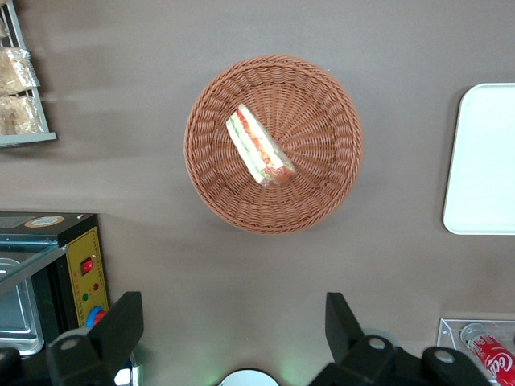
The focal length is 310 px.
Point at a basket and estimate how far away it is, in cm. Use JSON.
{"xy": [306, 110], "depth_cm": 52.9}
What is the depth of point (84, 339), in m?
0.107
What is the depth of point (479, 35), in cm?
50.0
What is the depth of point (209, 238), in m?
0.620
